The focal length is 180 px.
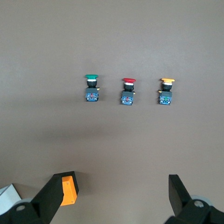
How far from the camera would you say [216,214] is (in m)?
0.097

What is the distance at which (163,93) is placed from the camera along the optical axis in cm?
52.2

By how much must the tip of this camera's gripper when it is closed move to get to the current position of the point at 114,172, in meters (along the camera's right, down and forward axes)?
(0.007, 0.144, 0.442)

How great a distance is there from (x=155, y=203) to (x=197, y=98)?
0.391m

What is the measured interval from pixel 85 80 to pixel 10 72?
223mm

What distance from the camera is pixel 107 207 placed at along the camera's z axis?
631 millimetres

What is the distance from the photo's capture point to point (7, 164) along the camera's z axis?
61.6 cm

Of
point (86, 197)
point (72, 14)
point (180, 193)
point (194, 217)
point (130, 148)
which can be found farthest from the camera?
point (86, 197)

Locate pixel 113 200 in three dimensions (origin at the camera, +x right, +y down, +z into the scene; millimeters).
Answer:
(6, 306, 625)

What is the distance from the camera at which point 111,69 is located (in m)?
0.544

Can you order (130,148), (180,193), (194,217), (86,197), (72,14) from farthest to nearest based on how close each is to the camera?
(86,197) → (130,148) → (72,14) → (180,193) → (194,217)

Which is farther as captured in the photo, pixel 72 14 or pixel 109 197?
pixel 109 197

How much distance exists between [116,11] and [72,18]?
0.415 ft

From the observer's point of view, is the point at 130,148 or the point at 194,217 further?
the point at 130,148

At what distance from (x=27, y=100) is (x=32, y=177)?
0.850 ft

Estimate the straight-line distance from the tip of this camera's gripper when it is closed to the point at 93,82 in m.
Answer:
0.396

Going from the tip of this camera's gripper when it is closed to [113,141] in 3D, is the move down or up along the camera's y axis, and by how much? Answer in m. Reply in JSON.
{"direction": "down", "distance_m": 0.034}

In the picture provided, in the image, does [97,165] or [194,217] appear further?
[97,165]

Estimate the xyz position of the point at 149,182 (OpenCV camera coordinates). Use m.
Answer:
(0.130, 0.242, 0.606)

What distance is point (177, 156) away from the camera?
58.5 centimetres

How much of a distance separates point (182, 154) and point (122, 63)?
0.353m

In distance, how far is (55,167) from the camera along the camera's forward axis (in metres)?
0.611

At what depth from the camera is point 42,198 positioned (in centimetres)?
11.9

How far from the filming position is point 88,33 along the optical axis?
1.733 ft

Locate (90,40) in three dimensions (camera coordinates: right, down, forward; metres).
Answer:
(-0.064, -0.208, 0.532)

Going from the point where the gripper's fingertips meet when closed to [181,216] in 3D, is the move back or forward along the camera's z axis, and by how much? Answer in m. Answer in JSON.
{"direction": "back", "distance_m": 0.074}

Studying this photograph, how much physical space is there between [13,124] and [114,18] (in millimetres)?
445
